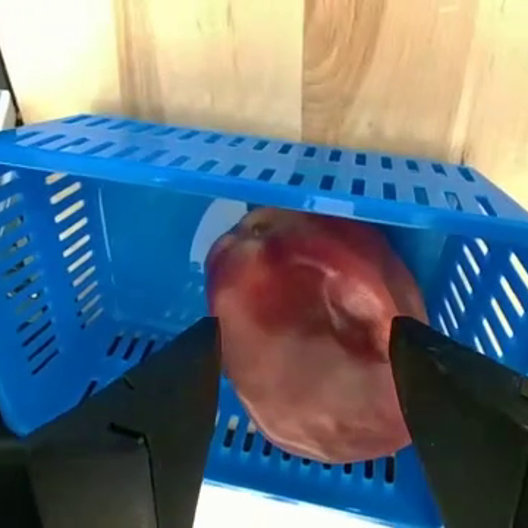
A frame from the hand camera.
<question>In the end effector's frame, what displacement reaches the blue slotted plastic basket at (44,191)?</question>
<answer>The fingertips will meet the blue slotted plastic basket at (44,191) after a gripper-frame move of 85 mm to the left, 23 mm up and 61 mm forward.</answer>
